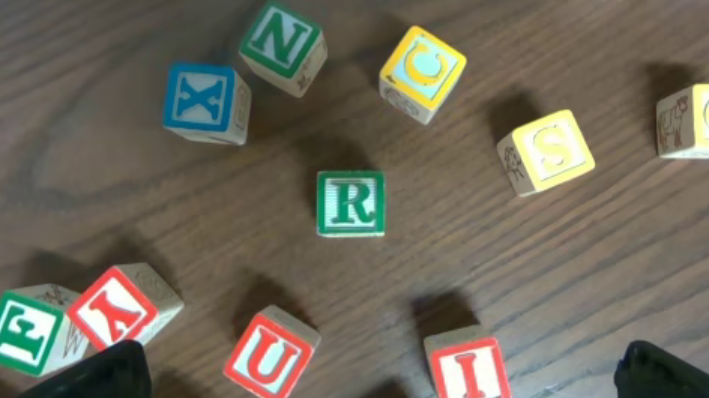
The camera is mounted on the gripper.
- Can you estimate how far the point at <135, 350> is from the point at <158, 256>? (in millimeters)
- 162mm.
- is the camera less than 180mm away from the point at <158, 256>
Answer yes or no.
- No.
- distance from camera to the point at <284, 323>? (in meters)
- 0.220m.
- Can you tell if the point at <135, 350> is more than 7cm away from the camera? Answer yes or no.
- Yes.
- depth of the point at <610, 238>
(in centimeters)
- 23.7cm.
